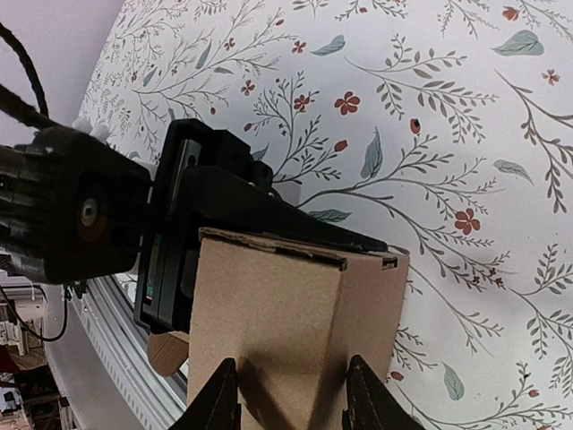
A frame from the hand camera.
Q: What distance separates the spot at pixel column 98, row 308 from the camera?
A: Roughly 38.7 centimetres from the viewpoint.
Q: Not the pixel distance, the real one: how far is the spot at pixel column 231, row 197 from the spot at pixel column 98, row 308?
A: About 40.6 centimetres, straight-line.
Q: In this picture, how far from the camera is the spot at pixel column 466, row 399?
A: The depth is 13.4 centimetres.
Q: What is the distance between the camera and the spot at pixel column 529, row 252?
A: I'd say 12.5 centimetres.
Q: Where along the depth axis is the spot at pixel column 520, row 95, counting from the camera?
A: It's 12.9 centimetres away.
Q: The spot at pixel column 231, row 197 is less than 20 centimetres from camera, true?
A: yes
